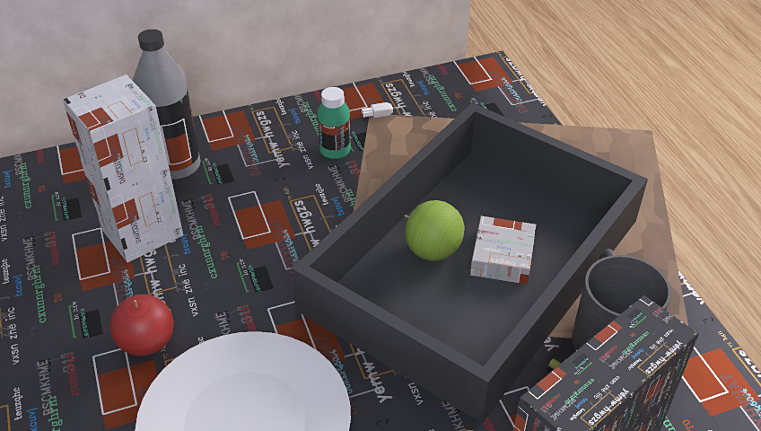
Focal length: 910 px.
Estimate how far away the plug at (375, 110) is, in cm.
138.1
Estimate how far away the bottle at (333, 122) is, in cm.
132.0
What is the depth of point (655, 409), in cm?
81.0
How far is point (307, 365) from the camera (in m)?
1.01
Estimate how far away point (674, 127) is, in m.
2.58
